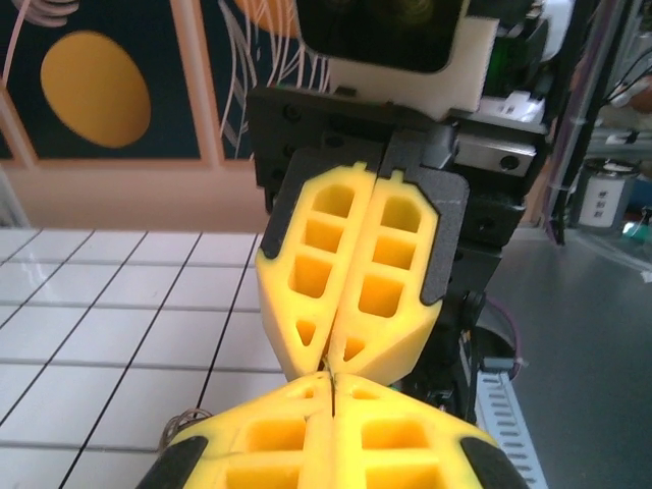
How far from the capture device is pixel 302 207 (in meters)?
0.115

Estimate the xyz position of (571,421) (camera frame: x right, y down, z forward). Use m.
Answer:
(0.252, 0.178, 0.406)

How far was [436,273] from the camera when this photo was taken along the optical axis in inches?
4.13

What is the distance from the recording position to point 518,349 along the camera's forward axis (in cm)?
47.3

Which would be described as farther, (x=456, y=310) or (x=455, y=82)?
(x=456, y=310)

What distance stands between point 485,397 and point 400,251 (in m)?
0.392

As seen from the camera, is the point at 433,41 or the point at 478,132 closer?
the point at 433,41

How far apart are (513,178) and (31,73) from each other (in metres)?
0.785

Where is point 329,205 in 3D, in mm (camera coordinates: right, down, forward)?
(2, -12, 121)

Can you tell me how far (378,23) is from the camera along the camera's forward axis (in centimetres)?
10.6

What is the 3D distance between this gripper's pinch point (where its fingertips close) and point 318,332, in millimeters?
15

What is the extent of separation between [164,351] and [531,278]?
0.519 m

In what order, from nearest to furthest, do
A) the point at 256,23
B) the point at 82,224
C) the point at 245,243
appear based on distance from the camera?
1. the point at 256,23
2. the point at 245,243
3. the point at 82,224

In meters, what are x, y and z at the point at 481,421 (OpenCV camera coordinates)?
(0.161, 0.179, 0.411)

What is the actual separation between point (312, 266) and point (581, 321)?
1.778 feet

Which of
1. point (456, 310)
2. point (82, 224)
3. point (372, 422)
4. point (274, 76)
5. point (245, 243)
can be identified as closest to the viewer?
point (372, 422)

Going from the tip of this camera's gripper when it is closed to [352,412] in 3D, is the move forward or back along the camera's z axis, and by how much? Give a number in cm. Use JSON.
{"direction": "back", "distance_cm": 2.2}

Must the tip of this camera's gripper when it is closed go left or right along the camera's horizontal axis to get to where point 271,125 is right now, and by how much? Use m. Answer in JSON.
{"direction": "left", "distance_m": 0.019}

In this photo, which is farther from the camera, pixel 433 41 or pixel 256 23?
pixel 256 23

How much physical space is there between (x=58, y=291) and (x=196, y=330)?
0.239 m

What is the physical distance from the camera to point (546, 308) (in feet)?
1.780

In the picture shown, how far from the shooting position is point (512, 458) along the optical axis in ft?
1.235

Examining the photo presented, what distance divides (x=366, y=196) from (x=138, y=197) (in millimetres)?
737

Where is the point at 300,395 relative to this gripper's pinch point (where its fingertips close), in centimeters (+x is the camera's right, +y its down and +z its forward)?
(-0.6, -0.4, -1.3)

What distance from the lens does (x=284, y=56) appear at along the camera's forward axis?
60.7cm

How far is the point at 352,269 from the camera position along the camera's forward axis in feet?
0.350

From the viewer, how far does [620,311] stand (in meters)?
0.535
